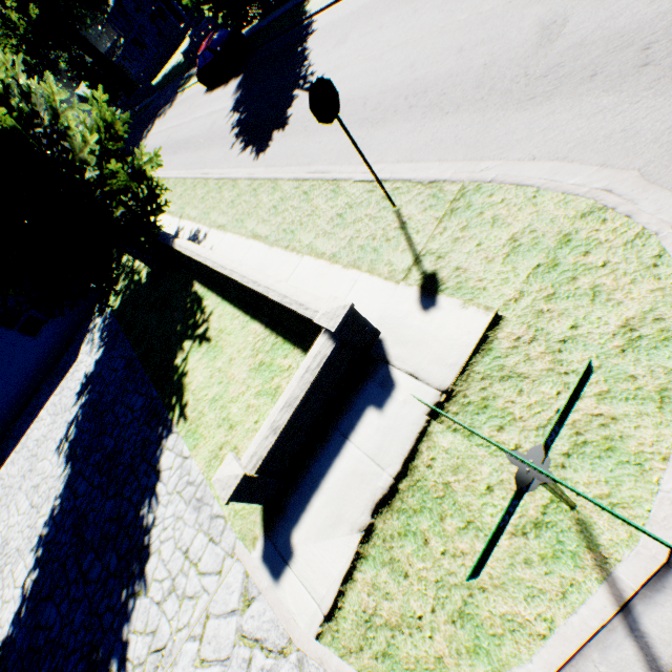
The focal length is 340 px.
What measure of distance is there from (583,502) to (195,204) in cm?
1386

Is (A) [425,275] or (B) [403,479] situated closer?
(B) [403,479]

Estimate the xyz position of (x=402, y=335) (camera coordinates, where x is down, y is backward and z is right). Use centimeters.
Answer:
(-1, -472, 94)

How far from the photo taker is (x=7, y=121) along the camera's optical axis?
7.07 metres

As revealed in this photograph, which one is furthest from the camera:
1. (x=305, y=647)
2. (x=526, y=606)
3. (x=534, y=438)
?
(x=305, y=647)

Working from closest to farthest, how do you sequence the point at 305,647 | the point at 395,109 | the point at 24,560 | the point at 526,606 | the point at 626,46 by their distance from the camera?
the point at 526,606, the point at 305,647, the point at 626,46, the point at 395,109, the point at 24,560

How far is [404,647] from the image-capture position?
3.18 m

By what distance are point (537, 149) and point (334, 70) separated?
28.4ft

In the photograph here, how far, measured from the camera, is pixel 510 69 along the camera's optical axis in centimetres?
593

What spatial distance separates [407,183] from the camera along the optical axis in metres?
6.07

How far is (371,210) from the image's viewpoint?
6.34 meters

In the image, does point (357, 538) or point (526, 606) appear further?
point (357, 538)

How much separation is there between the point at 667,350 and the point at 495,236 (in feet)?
7.46

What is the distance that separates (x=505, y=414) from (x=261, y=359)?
14.4 feet

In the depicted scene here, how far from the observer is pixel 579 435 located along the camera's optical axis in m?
3.11

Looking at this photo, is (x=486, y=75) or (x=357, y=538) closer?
(x=357, y=538)

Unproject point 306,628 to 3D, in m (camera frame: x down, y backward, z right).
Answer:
(3.28, -3.77, -0.34)

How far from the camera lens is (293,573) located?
13.6 feet

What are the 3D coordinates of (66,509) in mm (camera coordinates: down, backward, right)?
(4364, -8438, -6763)

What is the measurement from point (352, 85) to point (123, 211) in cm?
747

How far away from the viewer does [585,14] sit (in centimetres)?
547

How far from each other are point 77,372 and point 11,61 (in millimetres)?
9329

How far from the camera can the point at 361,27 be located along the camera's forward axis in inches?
429
